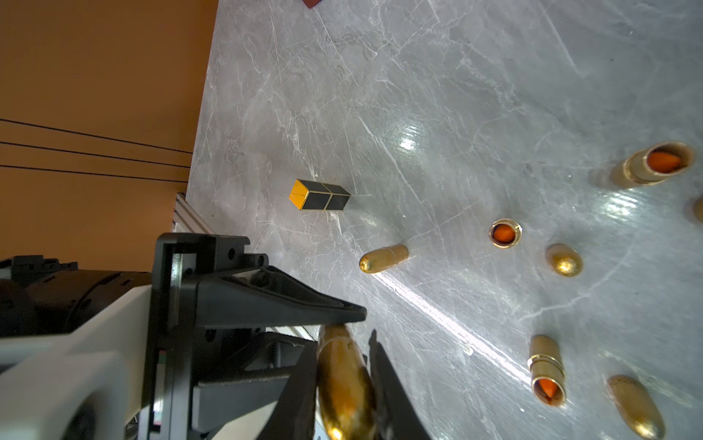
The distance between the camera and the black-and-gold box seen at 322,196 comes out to ten inches.
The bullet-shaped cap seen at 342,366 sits three inches from the camera.
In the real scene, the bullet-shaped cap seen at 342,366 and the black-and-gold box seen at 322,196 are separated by eight inches, point to point.
